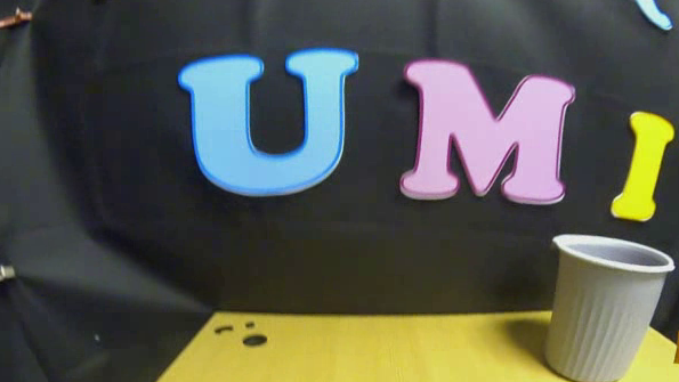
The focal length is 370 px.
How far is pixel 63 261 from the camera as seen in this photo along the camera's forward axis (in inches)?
23.97

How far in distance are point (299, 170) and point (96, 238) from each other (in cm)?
50.7

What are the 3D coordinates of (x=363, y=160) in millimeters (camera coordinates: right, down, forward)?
(45, -68, 698)

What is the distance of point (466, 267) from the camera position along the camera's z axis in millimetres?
740

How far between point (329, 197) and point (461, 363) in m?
0.449

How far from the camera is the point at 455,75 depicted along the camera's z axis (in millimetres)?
654

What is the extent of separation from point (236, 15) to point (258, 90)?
19.3cm

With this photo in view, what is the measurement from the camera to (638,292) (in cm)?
42.7

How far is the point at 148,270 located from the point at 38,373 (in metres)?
0.378

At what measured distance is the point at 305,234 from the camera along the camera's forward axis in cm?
73.1

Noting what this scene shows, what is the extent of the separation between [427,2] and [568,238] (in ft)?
1.983

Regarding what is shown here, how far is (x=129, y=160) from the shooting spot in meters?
0.689

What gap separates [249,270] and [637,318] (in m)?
0.783

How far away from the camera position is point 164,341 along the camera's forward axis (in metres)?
0.735

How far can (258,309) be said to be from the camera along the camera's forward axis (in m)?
0.802

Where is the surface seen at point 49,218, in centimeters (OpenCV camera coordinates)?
(-62.5, 2.1, 61.3)

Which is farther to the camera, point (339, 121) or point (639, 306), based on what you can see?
point (339, 121)

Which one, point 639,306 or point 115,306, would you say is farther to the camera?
point 115,306

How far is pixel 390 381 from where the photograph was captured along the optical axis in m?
0.539

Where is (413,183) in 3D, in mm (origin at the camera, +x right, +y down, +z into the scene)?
(144, -21, 705)
